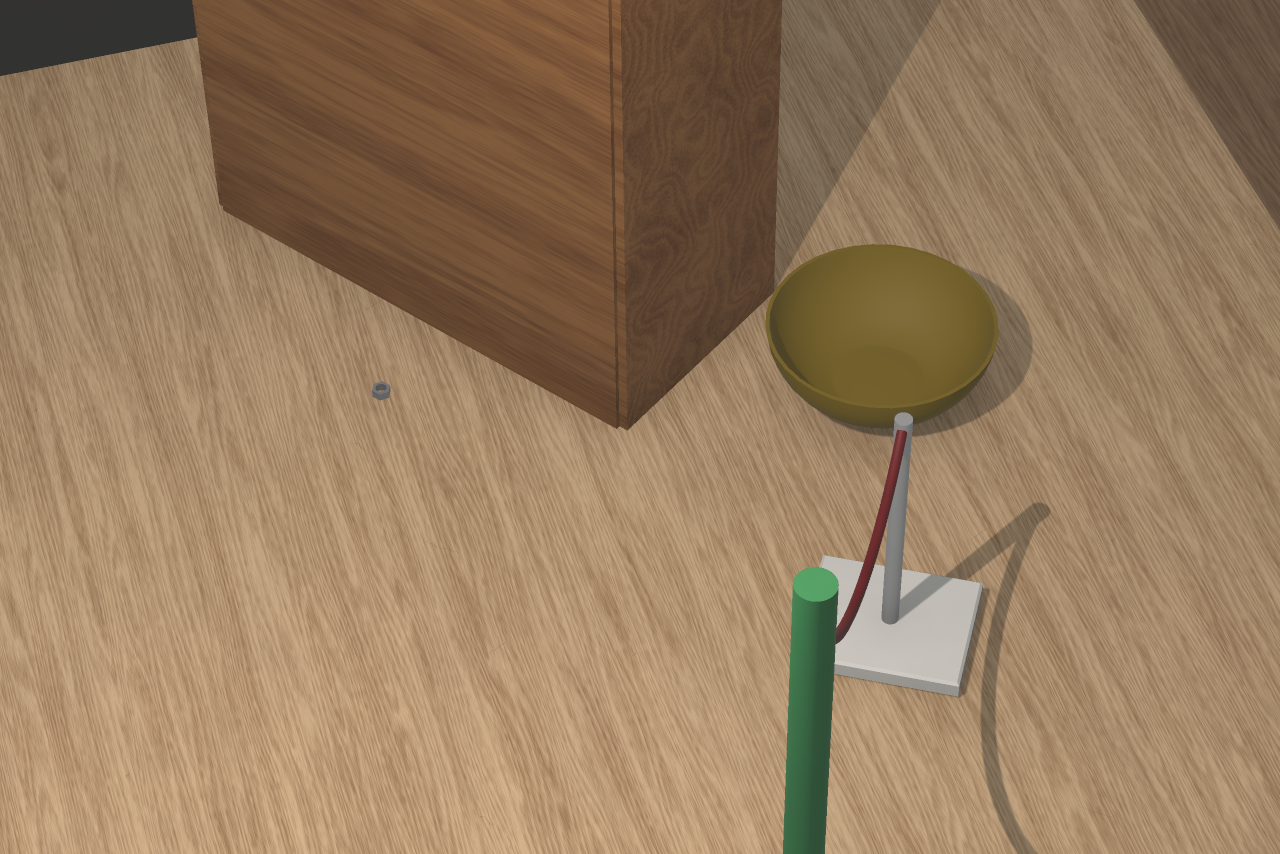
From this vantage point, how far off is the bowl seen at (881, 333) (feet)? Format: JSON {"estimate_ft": 8.7}
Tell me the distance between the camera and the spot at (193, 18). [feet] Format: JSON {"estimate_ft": 9.7}
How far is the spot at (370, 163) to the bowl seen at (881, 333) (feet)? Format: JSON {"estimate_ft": 1.4}
